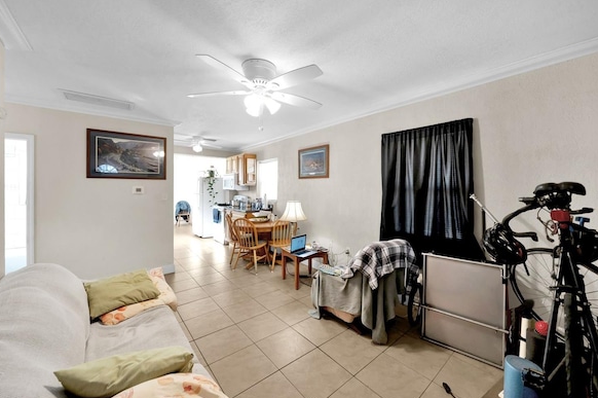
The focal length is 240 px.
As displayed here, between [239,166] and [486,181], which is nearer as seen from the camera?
[486,181]

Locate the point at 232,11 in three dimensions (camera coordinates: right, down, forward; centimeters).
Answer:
(-42, -118, 148)

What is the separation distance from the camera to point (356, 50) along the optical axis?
1.89m

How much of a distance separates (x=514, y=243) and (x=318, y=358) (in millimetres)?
1679

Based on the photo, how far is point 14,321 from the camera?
41.9 inches

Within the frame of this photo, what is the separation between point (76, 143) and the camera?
329 cm

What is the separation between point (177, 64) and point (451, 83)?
2.68 m

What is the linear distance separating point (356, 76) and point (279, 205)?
3.20 m

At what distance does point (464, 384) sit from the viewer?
169 cm

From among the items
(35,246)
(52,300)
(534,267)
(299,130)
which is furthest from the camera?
(299,130)

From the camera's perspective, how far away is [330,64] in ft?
6.87

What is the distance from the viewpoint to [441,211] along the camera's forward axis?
249 centimetres

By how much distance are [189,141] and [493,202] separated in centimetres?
556

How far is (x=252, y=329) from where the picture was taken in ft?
7.85

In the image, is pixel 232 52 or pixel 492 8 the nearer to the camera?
pixel 492 8

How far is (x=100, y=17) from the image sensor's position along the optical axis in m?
1.59

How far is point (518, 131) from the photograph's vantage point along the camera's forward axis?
80.2 inches

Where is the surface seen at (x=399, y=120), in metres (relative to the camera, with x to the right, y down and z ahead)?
(1.25, -0.98, 2.89)

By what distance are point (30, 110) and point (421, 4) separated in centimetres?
442

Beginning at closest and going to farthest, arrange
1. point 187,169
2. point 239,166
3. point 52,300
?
point 52,300 < point 239,166 < point 187,169

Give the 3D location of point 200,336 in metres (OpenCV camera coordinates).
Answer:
(-0.92, 1.30, 2.29)

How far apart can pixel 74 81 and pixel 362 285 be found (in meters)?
3.61

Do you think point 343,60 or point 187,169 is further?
point 187,169
